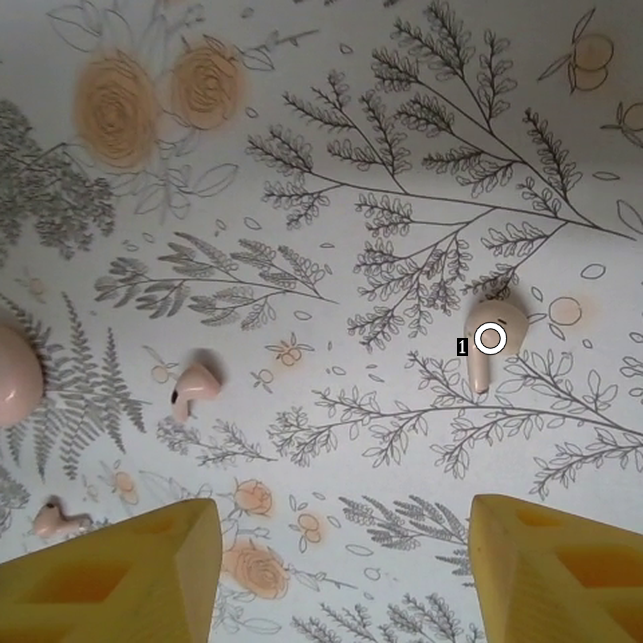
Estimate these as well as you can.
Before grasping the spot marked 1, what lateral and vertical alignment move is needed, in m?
0.044 m to the right, 0.003 m up.
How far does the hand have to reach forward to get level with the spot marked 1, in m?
Roughly 0.066 m.
